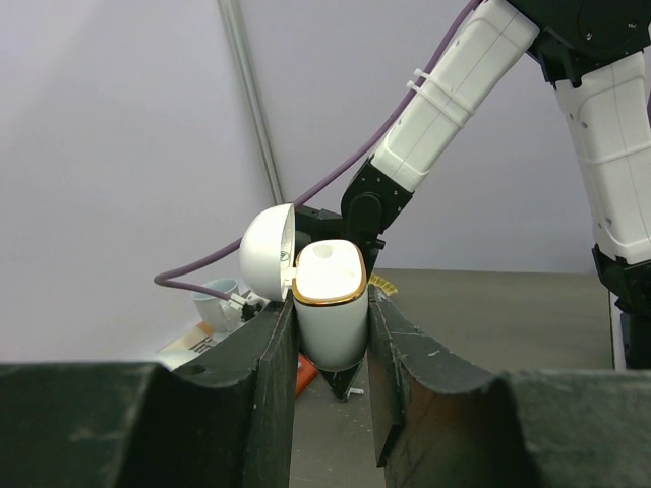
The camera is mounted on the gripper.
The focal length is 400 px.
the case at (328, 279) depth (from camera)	120 mm
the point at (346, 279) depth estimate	119 mm
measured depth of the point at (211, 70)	886 mm
